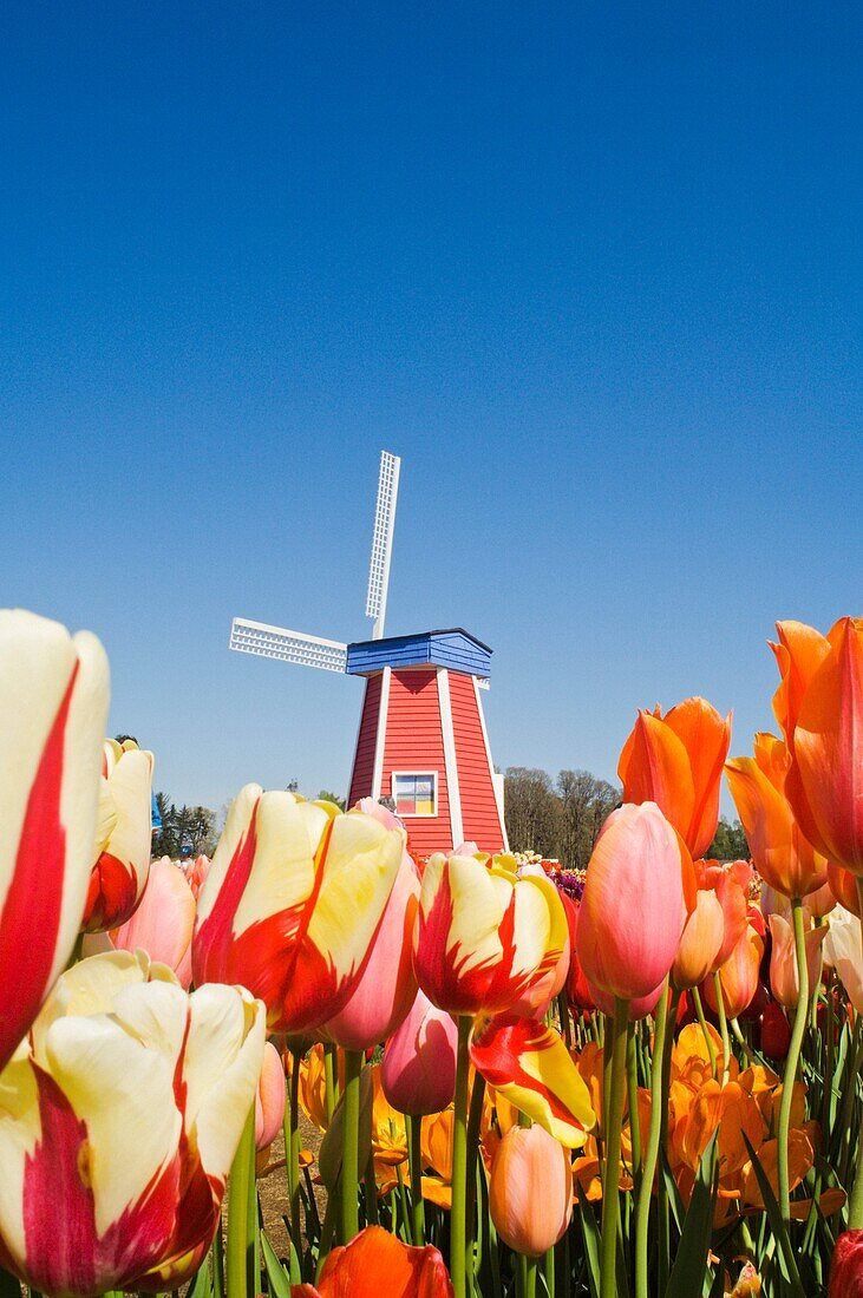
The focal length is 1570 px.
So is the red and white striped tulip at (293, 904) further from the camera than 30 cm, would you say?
Yes
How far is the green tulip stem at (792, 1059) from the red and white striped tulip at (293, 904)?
~27.9 cm
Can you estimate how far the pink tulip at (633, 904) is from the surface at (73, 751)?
About 26.6 cm.
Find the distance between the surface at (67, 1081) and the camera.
Looks like 37.4 cm.
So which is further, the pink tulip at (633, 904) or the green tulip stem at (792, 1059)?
It would be the green tulip stem.
